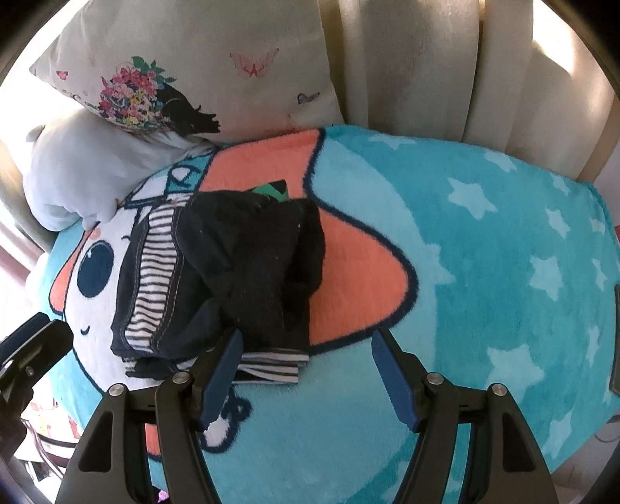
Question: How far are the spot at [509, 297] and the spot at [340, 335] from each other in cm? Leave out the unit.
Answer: 15.0

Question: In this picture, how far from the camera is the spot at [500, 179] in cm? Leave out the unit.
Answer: 19.7

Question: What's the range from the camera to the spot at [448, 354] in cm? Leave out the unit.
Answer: 13.9

